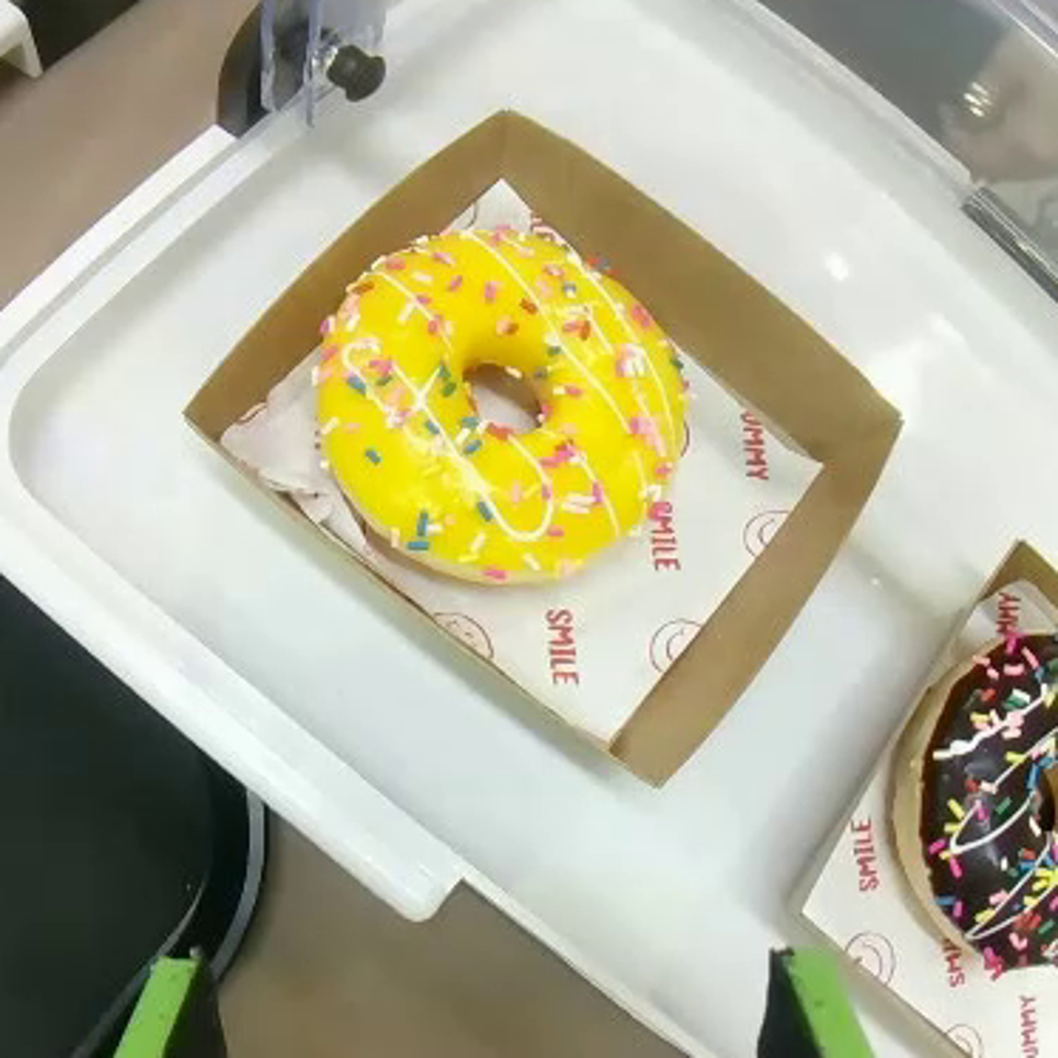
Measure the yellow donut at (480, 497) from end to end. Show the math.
Physical size ≈ 9.0 cm
Edges: (383, 258), (608, 547)
Size in the image = √((608 − 383)² + (547 − 258)²) = 366 px
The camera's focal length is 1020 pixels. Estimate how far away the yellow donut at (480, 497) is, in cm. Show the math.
Depth = focal length × physical size ÷ size in the image = 1020 × 9.0 ÷ 366 = 25.1 cm
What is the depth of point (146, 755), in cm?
24.8
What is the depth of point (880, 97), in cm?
29.3
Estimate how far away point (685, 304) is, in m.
0.27
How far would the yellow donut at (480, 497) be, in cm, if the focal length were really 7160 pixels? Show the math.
Depth = focal length × physical size ÷ size in the image = 7160 × 9.0 ÷ 366 = 176.1 cm
